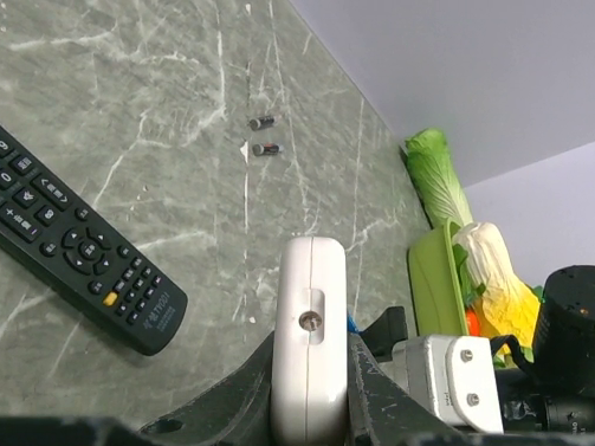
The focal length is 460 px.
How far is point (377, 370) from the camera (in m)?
0.108
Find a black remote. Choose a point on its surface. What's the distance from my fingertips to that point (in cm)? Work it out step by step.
Where the fingertips would meet: pixel (319, 342), depth: about 14.9 cm
Black remote: pixel (17, 201), depth: about 21.9 cm
Forward = object depth - fingertip depth = 21.9 - 14.9 = 7.0 cm
Right of the fingertips: about -14.7 cm
Down from the fingertips: about -5.8 cm
Straight-line distance = sqrt(forward^2 + right^2 + down^2) = sqrt(7.0^2 + (-14.7)^2 + (-5.8)^2) = 17.3 cm
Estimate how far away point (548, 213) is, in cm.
91.2
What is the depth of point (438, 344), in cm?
21.1
